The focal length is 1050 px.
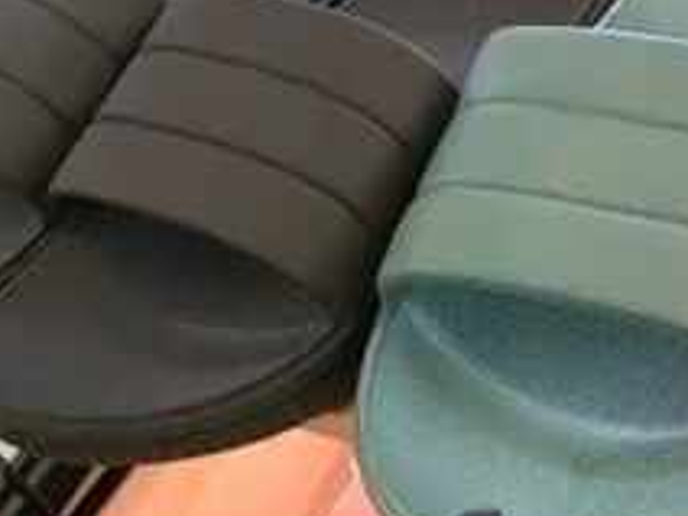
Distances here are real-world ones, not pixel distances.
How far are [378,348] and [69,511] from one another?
0.845 ft

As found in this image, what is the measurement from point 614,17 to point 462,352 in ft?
0.455

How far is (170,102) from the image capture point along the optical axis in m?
0.288

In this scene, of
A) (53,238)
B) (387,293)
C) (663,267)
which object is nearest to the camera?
(663,267)

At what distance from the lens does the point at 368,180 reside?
0.864 ft

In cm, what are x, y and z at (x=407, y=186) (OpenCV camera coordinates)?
(1.7, -1.7, 26.7)

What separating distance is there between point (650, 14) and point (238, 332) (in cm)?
16.4

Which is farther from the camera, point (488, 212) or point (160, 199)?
point (160, 199)

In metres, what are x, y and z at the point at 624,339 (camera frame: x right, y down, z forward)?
(0.064, 0.018, 0.237)

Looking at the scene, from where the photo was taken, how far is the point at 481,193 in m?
0.241

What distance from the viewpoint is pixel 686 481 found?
0.207 meters

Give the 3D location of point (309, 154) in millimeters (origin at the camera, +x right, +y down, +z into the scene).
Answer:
(-6, -24, 266)

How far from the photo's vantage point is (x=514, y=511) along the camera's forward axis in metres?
0.212

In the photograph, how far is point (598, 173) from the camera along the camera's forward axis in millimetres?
230

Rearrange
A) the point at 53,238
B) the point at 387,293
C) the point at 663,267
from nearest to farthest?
the point at 663,267 < the point at 387,293 < the point at 53,238

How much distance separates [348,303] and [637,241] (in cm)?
7.5

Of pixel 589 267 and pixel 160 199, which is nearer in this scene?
pixel 589 267

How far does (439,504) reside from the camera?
21.5 cm

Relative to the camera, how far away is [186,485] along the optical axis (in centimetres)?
46.3

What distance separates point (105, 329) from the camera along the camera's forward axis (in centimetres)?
28.4

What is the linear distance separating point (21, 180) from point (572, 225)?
0.154m

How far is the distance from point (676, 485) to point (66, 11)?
0.701 ft

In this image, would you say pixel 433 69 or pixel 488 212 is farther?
pixel 433 69
